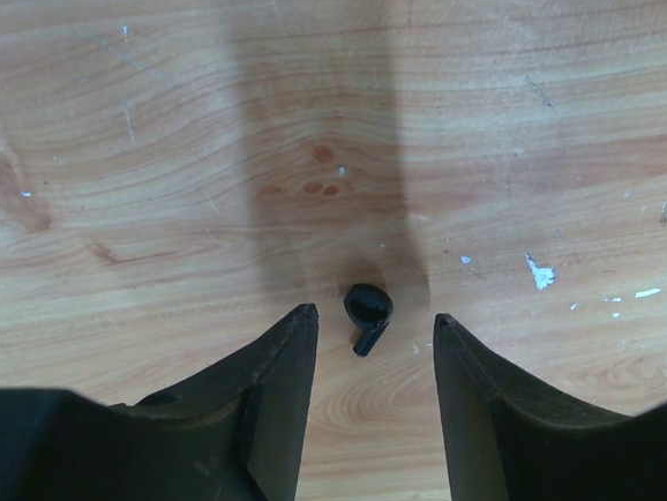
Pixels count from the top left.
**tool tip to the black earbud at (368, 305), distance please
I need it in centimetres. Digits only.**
0.4

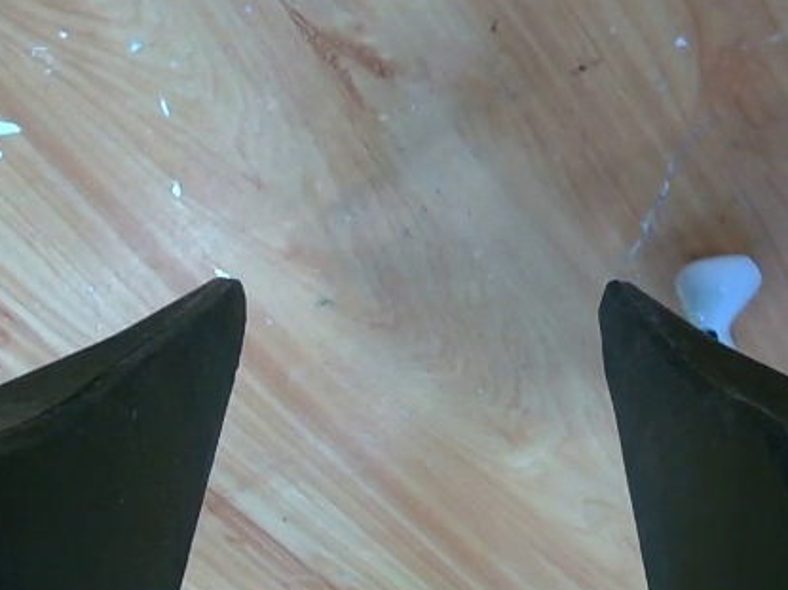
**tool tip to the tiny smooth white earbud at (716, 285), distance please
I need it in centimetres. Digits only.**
6.1

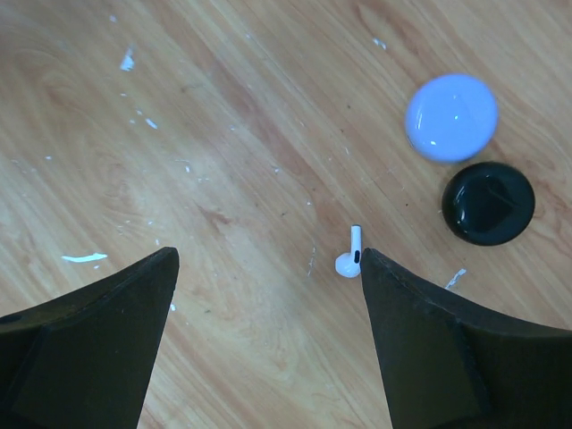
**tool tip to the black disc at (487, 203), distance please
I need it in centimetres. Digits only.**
13.2

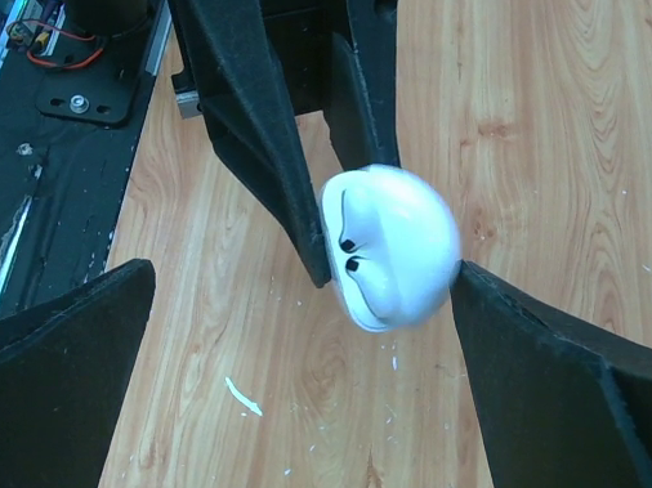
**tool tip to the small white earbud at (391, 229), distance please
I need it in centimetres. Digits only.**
3.1

